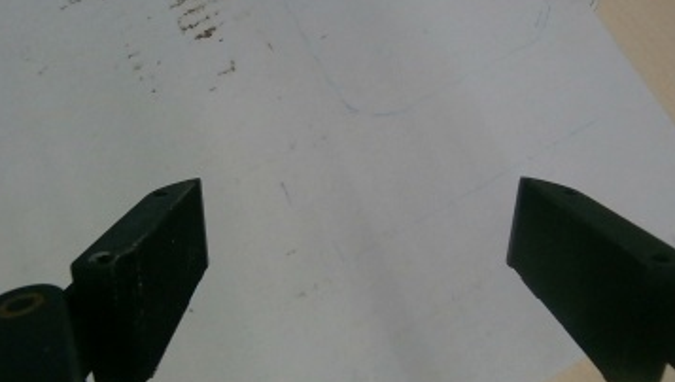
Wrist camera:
pixel (439,133) z distance from camera:
28.4 cm.
3D distance between pixel (594,101) and pixel (439,133):
11.4 cm.
pixel (592,184) z-depth:
28.3 cm.
larger camera distance pixel (594,101) or pixel (190,246):
Pixel (594,101).
pixel (570,12) camera distance:
30.6 cm.
pixel (473,260) depth:
27.0 cm.
pixel (339,123) depth from viewpoint:
28.2 cm.
